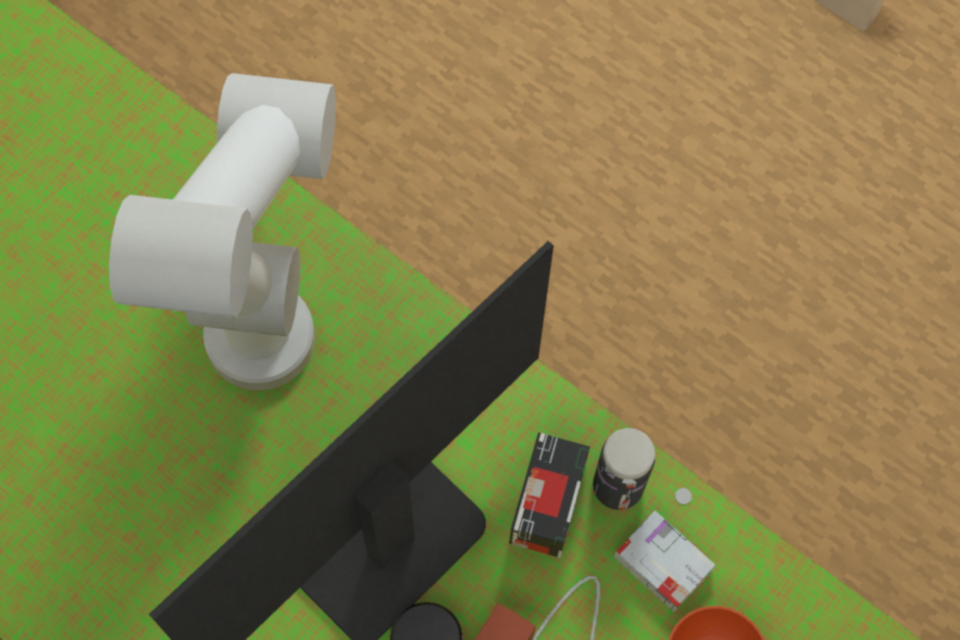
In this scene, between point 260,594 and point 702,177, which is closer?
point 260,594

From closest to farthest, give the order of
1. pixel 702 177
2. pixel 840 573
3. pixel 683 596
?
1. pixel 683 596
2. pixel 840 573
3. pixel 702 177

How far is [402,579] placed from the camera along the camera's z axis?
6.409ft

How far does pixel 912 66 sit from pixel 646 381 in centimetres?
81.8

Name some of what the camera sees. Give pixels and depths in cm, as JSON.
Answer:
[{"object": "jar", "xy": [623, 469], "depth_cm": 186.8}, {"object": "box", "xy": [548, 495], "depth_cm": 192.7}]

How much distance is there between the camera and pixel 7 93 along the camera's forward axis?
7.217ft

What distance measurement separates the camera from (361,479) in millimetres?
1692

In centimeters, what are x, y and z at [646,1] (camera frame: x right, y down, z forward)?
(31.7, -60.6, 311.2)

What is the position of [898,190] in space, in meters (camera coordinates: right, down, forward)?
(0.760, -0.235, 2.971)

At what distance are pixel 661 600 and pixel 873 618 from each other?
0.833 ft

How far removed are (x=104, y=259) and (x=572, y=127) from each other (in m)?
1.15

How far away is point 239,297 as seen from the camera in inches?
61.88

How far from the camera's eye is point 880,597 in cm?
269.6

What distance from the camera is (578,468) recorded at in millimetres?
1940

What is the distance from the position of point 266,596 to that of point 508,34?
1608 millimetres

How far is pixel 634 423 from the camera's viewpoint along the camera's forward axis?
2.80 metres

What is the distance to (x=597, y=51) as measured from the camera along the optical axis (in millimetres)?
3070

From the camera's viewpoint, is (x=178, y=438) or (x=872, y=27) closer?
(x=178, y=438)
